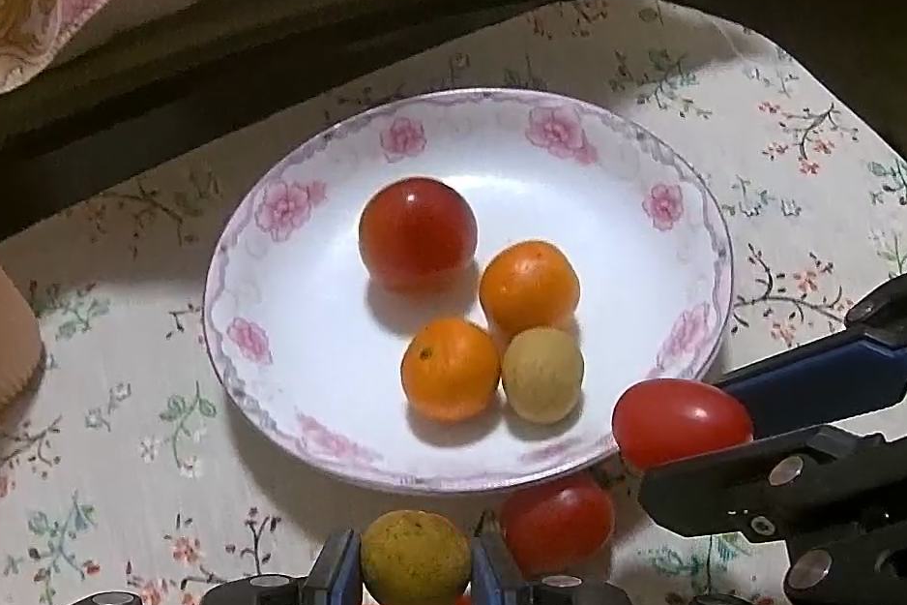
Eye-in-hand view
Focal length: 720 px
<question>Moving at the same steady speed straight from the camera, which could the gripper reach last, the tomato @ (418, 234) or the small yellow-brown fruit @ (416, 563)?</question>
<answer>the tomato</answer>
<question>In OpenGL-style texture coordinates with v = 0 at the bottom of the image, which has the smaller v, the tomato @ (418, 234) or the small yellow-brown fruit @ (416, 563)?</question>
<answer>the small yellow-brown fruit</answer>
